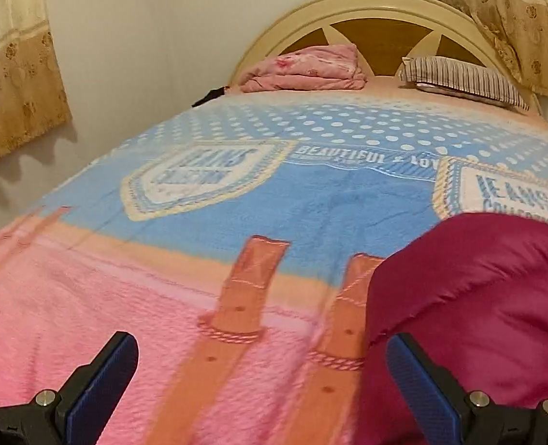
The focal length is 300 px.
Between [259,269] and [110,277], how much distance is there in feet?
0.586

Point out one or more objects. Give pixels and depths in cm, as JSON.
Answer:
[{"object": "headboard", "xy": [380, 9], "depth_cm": 121.2}]

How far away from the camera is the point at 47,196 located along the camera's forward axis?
0.582 m

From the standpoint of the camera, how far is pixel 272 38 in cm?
154.4

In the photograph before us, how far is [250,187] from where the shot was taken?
1.484 ft

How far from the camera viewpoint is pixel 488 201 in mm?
365

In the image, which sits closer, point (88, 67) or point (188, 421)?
point (188, 421)

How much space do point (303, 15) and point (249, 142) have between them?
1.286 meters

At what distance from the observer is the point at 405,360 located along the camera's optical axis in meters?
0.085

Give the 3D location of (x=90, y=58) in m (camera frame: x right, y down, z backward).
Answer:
(-1.026, -0.971, -1.270)

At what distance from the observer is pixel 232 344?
0.228m

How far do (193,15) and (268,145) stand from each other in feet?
5.629

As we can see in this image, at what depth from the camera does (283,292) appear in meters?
0.272

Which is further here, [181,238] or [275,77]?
[275,77]

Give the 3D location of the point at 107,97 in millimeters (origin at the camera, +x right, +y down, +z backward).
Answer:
(-982, -774, -1468)

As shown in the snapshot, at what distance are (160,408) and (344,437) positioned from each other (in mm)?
136

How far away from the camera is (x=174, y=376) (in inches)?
8.01

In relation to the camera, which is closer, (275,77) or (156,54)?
(275,77)
